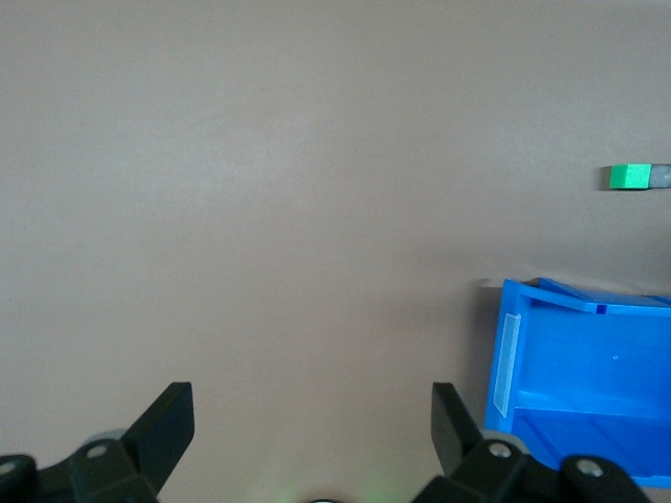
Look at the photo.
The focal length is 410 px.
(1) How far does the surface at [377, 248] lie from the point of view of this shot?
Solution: 636 mm
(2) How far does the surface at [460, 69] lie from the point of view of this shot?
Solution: 592 mm
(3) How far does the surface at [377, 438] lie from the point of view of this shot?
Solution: 685 mm
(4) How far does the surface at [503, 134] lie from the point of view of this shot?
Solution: 605 mm
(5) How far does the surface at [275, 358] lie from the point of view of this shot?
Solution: 667 mm
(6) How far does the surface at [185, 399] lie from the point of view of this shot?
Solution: 145 mm
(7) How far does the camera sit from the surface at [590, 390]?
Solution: 660 mm
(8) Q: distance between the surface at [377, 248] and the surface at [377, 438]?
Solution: 324 mm
